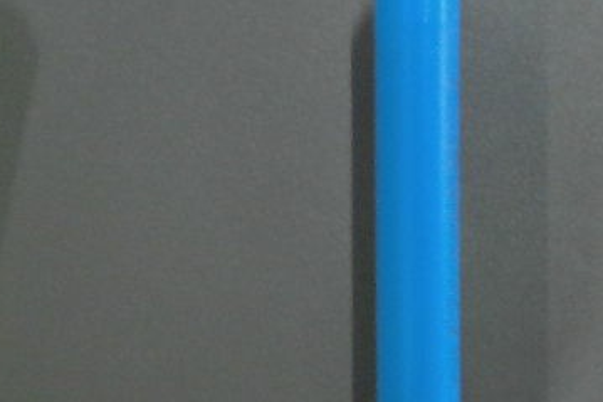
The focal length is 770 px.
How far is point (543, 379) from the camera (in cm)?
15.7
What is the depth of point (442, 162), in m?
0.143
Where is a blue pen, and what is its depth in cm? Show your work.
Position in the image: (419, 7)
Endpoints: (377, 255), (457, 255)
Size in the image = 457 - 377 = 80 px
True size: about 1.5 cm
Depth = focal length * true size / size in the image = 770 * 1.5 / 80 = 14.4 cm
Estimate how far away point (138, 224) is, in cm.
15.7
